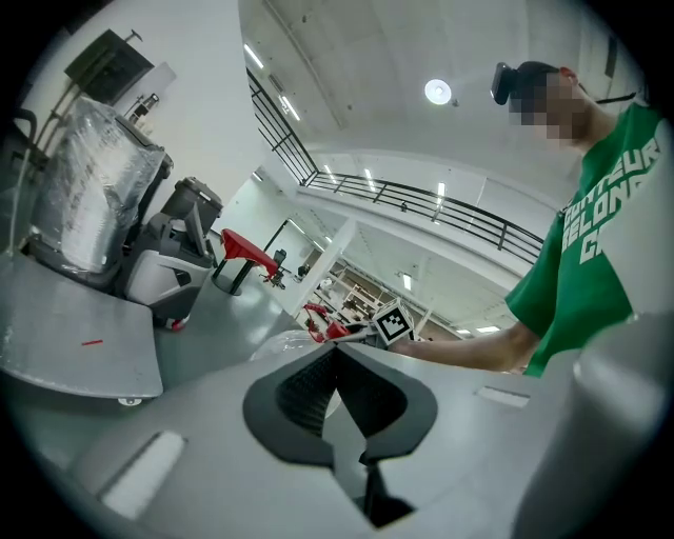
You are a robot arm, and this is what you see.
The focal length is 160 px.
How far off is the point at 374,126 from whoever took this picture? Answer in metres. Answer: 4.24
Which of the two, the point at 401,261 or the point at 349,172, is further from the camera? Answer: point at 349,172
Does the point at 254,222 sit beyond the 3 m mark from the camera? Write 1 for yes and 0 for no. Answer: 1
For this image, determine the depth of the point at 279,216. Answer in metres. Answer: 5.86
